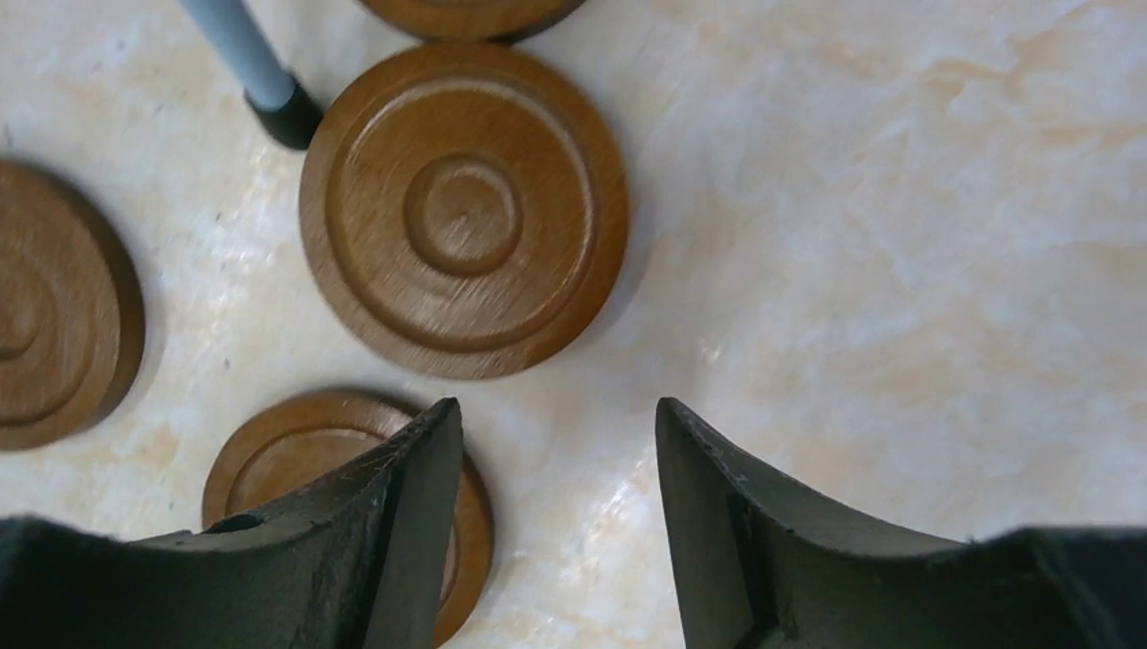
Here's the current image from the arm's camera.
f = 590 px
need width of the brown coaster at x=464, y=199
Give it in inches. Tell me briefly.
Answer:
About 4.3 inches across.
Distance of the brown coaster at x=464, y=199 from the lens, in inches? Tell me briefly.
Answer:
Approximately 7.6 inches.
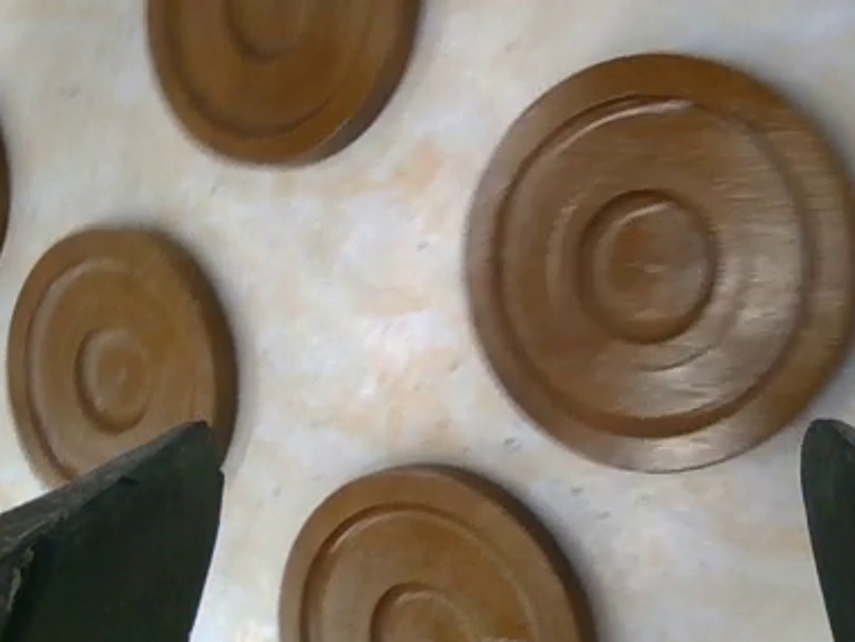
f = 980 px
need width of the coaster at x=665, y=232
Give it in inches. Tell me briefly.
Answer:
About 4.3 inches across.
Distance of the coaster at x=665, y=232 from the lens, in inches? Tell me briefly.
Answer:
Approximately 10.2 inches.
